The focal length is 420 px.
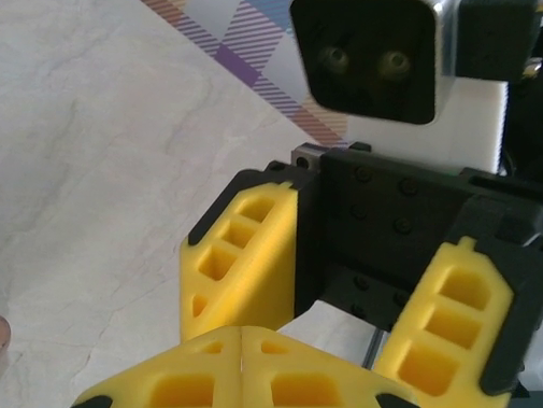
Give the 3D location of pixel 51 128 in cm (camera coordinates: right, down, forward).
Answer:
(-25.2, -8.6, 46.0)

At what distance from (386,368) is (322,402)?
0.029 meters

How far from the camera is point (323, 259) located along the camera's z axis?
17.3 centimetres

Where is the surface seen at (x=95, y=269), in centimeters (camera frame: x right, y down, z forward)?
(-17.3, 6.4, 40.3)

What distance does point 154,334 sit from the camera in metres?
0.399

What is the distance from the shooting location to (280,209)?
136 millimetres

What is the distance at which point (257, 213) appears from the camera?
0.142 meters

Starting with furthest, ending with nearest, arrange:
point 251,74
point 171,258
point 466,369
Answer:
point 251,74
point 171,258
point 466,369

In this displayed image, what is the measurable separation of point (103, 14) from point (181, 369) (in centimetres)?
65.6

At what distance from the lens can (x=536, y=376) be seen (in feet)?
1.192

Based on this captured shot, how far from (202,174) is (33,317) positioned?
250mm

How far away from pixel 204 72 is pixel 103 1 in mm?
190

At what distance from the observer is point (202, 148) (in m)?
0.551

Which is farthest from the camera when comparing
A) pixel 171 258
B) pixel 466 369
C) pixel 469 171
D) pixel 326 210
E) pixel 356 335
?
pixel 356 335

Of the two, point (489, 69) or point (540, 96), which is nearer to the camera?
point (489, 69)

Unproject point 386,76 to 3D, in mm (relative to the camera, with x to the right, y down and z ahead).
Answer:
(32, -35, 119)

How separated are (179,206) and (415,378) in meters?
0.412

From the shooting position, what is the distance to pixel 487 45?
0.344 ft

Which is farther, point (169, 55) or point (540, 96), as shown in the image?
point (169, 55)

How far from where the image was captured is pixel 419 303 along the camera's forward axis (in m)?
0.106

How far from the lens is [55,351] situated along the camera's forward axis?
0.352 metres

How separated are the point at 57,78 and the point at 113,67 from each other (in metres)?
0.080
